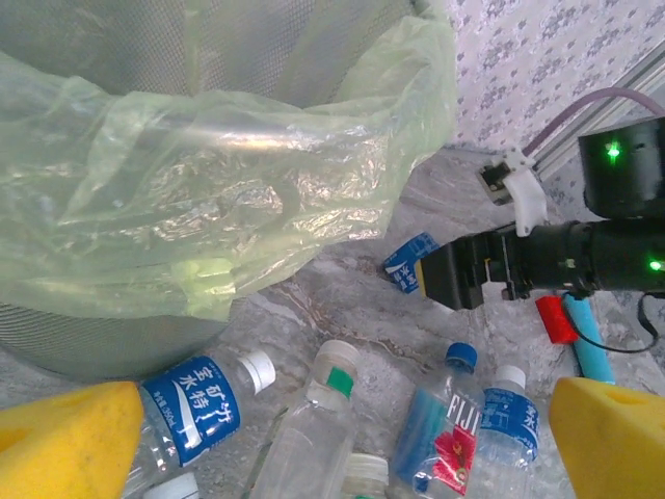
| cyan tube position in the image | [587, 344] |
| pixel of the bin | [209, 177] |
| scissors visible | N |
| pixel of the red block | [553, 317] |
